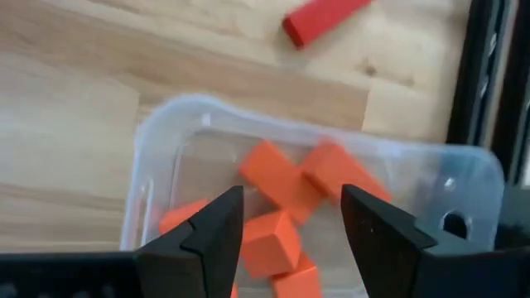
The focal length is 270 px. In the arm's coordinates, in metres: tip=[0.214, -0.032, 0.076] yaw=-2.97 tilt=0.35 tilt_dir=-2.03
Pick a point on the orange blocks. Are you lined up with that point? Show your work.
Orange blocks: at (281, 184)
Going straight down, the gripper lands at: (263, 168)
Gap right in the image ≈ 0.013 m
Gap up in the image ≈ -0.011 m
Image right, in the arm's axes = (cos(yaw), sin(yaw)) = (cos(-2.97), sin(-2.97)) = (-0.985, -0.171)
Image up, in the arm's axes = (-sin(yaw), cos(yaw)) = (0.171, -0.985)
Move = gap right * image right + gap up * image up = 0.013 * (-0.985, -0.171) + (-0.011) * (0.171, -0.985) = (-0.015, 0.009) m
Goal = tip + move = (0.214, -0.032) + (-0.015, 0.009) = (0.199, -0.023) m
Length of the move = sqrt((-0.015)^2 + 0.009^2) = 0.017 m
Lined up (within 0.02 m)? 0.017 < 0.02, so yes
